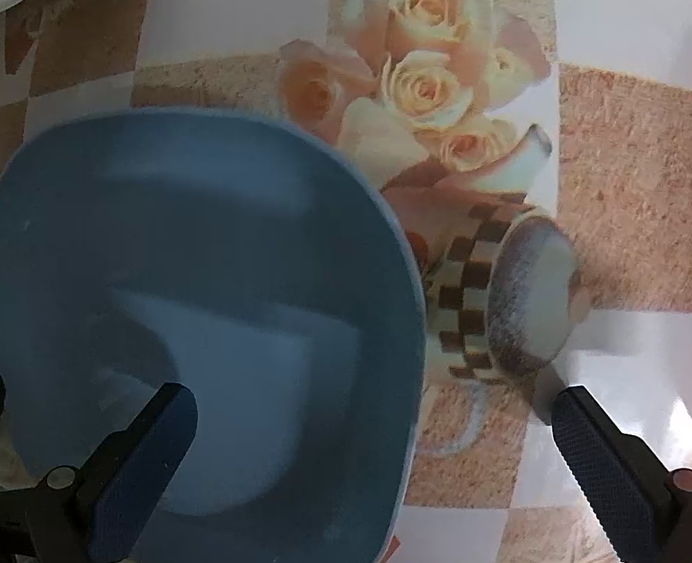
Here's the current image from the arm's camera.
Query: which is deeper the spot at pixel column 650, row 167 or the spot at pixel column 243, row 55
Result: the spot at pixel column 243, row 55
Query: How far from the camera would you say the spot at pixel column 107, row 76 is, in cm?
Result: 13.5 cm
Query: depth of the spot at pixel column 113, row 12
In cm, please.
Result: 13.2 cm
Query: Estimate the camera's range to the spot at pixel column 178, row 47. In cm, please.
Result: 12.9 cm
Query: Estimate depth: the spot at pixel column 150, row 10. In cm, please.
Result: 12.9 cm
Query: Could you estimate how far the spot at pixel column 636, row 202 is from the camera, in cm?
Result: 10.7 cm
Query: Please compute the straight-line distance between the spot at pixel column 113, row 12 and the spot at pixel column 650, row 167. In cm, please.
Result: 20.5 cm
